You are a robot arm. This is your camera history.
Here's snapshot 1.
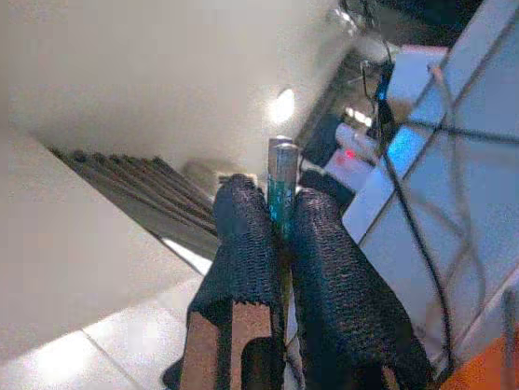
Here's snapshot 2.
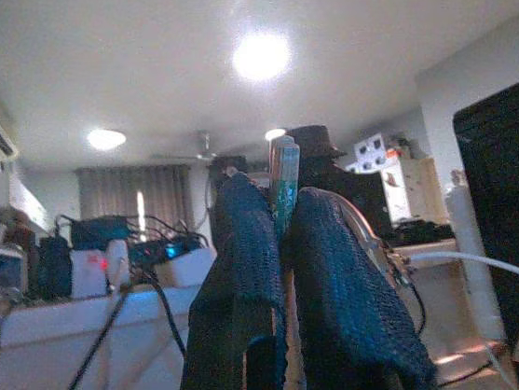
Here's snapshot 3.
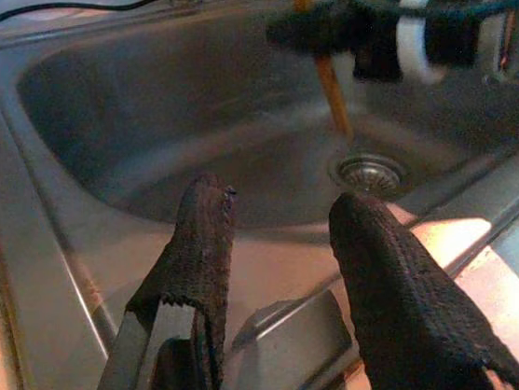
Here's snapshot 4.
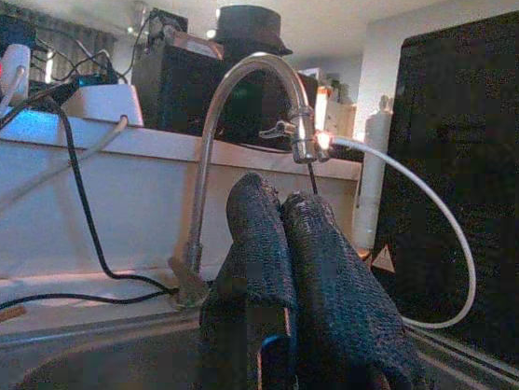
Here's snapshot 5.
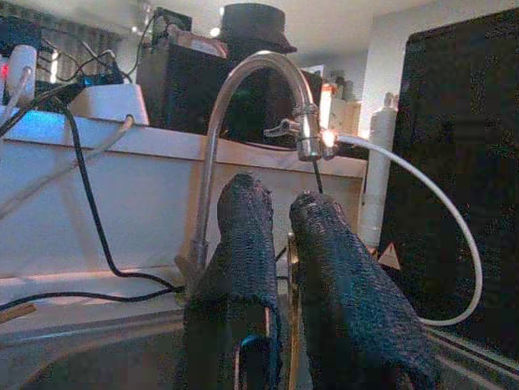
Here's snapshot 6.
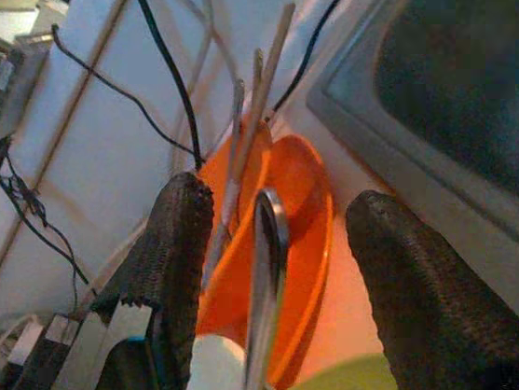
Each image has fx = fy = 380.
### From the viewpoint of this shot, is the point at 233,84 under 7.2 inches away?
No

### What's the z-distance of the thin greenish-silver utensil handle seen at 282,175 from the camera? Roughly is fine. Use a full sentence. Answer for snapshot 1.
The thin greenish-silver utensil handle seen at 282,175 sits 4 inches from the camera.

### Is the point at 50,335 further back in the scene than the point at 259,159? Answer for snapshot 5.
No

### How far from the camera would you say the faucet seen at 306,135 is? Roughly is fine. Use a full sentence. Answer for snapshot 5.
The z-distance from the camera to the faucet seen at 306,135 is 14 inches.

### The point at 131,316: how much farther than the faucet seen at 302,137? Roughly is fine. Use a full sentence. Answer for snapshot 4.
The depth of the point at 131,316 exceeds that of the faucet seen at 302,137 by 4 inches.

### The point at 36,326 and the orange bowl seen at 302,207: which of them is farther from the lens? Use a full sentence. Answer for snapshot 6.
Between the point at 36,326 and the orange bowl seen at 302,207, the one lying at greater depth is the point at 36,326.

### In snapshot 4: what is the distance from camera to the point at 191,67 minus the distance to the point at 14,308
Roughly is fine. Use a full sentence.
Seen from the camera, the point at 191,67 lies further off than the point at 14,308 by about 7 inches.

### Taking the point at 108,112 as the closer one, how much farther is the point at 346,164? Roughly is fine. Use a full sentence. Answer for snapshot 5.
The distance from the camera to the point at 346,164 exceeds that to the point at 108,112 by 12 inches.

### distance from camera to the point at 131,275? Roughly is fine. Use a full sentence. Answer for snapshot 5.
Looking through the camera, the point at 131,275 is about 18 inches away.

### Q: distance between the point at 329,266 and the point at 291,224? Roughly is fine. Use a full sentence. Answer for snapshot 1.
The actual distance between the point at 329,266 and the point at 291,224 is close to 1 inch.

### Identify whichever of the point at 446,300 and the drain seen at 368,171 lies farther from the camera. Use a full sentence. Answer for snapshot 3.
Of the point at 446,300 and the drain seen at 368,171, the one sitting further away is the drain seen at 368,171.

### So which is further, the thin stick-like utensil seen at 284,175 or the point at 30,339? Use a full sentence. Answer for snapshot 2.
Depth comparison of the thin stick-like utensil seen at 284,175 and the point at 30,339: the farther is the point at 30,339.

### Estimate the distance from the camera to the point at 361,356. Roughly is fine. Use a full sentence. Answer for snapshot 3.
The point at 361,356 is at a depth of 3 inches.

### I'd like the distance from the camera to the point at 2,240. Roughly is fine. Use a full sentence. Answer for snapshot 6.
In camera coordinates, the point at 2,240 has a depth of 18 inches.

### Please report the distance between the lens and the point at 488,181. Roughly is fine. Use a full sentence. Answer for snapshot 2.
The distance from the camera to the point at 488,181 is 22 inches.

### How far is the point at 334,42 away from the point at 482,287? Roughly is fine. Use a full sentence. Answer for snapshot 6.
The real-world distance between the point at 334,42 and the point at 482,287 is approximately 13 inches.

